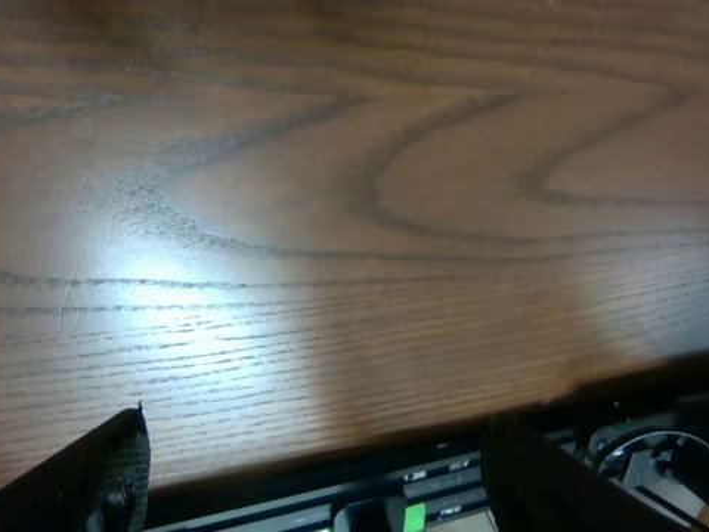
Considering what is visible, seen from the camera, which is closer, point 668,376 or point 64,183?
point 64,183

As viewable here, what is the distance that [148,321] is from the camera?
0.216 m

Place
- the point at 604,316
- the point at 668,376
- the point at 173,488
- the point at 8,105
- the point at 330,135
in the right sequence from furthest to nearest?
the point at 668,376
the point at 604,316
the point at 173,488
the point at 330,135
the point at 8,105

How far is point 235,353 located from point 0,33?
163 millimetres

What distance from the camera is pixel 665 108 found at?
27.2cm

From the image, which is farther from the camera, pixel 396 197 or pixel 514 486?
pixel 396 197

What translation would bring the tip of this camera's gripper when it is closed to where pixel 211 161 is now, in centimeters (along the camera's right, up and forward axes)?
(-5.2, 7.8, 10.4)

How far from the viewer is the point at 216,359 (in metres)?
0.237

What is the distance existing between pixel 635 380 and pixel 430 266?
0.211m

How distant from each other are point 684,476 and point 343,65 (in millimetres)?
368

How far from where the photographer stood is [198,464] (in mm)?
258

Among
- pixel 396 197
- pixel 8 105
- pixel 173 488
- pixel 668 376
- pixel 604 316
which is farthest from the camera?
pixel 668 376

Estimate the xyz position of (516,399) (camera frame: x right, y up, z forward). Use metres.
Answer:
(0.107, -0.089, 0.327)

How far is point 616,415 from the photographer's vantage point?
1.104 feet

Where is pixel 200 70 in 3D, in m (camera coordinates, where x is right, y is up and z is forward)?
(-0.061, 0.077, 0.183)

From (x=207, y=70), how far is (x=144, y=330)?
119 millimetres

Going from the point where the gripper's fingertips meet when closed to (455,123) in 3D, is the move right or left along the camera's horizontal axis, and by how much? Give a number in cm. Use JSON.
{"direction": "right", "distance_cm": 5.6}

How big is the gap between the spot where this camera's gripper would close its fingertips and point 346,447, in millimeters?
210

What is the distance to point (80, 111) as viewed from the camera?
17.4 cm

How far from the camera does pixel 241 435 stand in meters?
0.261

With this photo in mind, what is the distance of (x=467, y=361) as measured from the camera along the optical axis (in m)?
0.297

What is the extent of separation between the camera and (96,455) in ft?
0.243

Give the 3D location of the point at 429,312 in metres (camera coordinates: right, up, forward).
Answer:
(0.041, -0.026, 0.271)

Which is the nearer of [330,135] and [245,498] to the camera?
[330,135]

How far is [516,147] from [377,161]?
7.5 cm

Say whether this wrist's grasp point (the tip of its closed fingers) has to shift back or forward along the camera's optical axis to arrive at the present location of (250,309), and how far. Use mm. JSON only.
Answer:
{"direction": "forward", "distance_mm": 137}

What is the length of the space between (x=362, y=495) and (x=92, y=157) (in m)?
0.233
